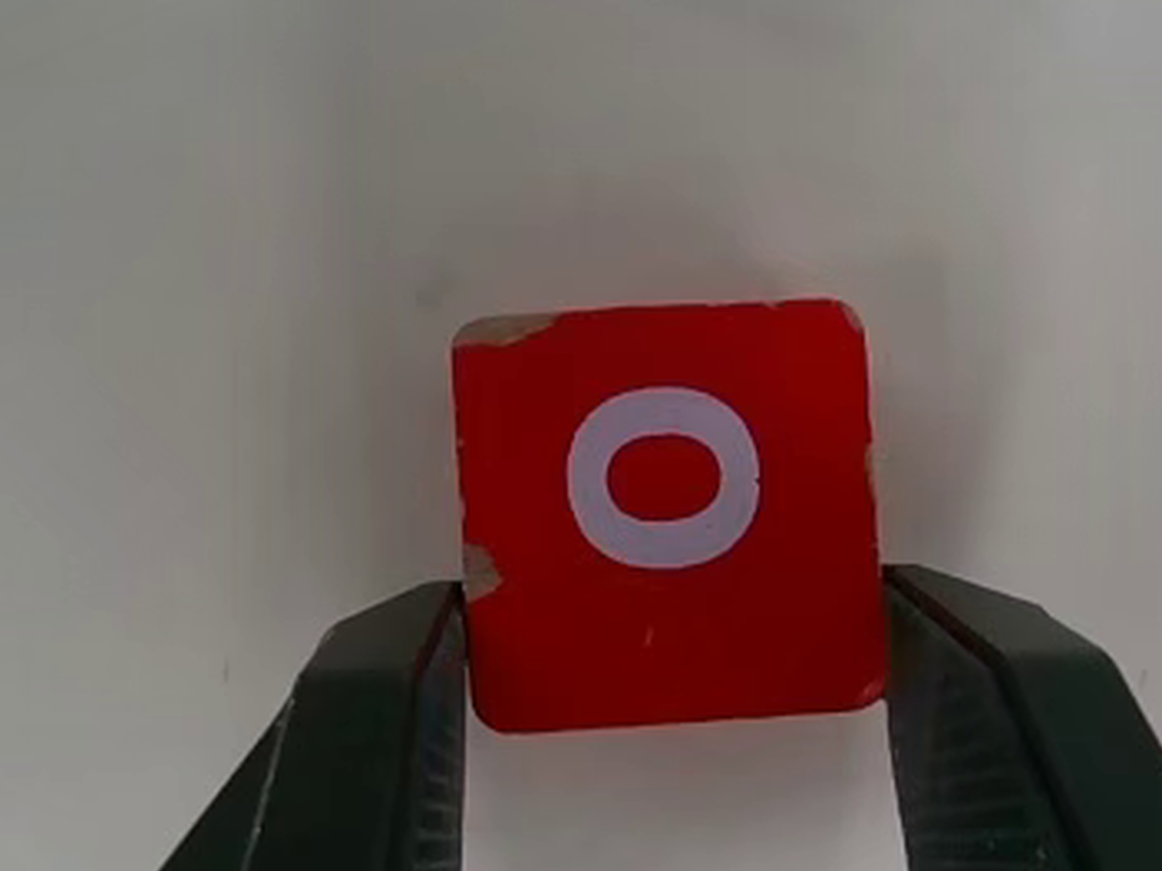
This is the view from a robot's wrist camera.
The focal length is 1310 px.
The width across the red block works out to 3.0 cm.
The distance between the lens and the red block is 9.6 cm.
